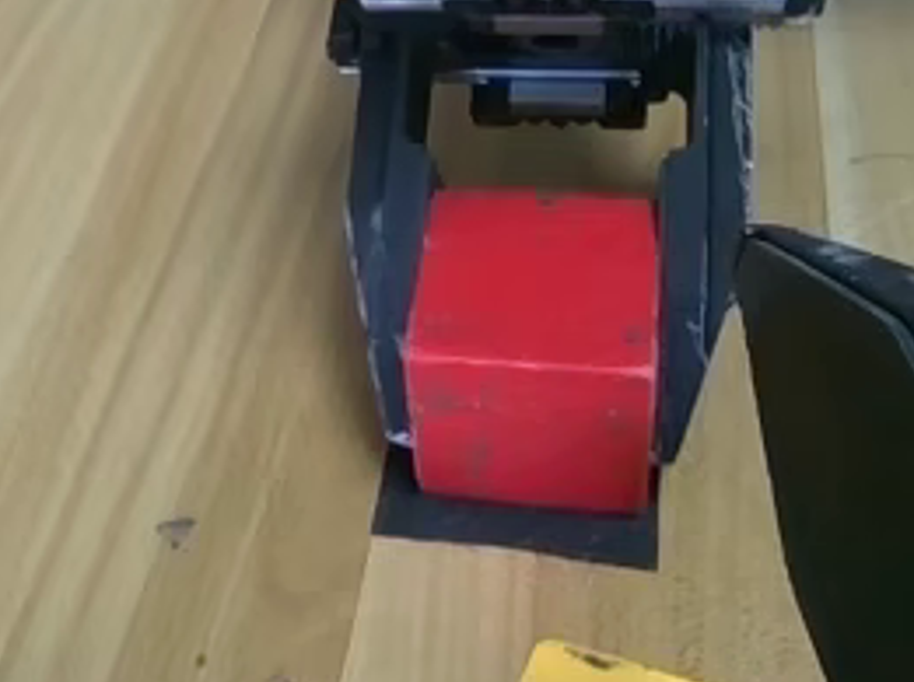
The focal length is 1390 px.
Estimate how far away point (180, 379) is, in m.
0.271
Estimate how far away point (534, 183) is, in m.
0.303
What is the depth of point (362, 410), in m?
0.260
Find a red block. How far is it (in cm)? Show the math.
Position in the image: (530, 354)
Opposite edges: (524, 500), (542, 193)
Size in pixels = √((542 − 524)² + (500 − 193)²) = 308 px
Actual size ≈ 5.2 cm
Depth = focal length × actual size ÷ size in pixels = 1390 × 5.2 ÷ 308 = 23.5 cm
